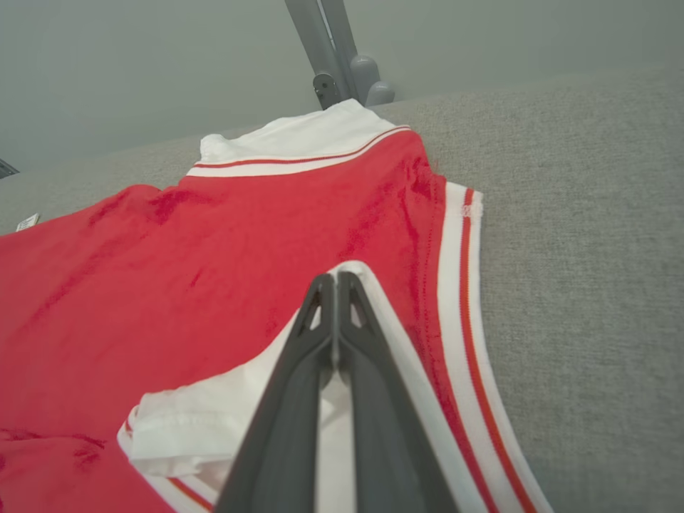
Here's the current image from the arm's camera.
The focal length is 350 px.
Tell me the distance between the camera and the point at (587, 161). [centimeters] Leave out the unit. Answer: 16.0
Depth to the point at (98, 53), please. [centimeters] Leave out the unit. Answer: 49.4
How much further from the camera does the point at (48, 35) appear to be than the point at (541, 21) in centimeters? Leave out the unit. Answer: 8.0
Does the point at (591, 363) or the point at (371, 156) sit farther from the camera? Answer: point at (371, 156)
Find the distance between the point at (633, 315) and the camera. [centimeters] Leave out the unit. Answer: 12.3
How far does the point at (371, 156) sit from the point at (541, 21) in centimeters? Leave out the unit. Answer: 35.1
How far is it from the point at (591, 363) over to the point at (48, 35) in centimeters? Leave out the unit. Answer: 72.1
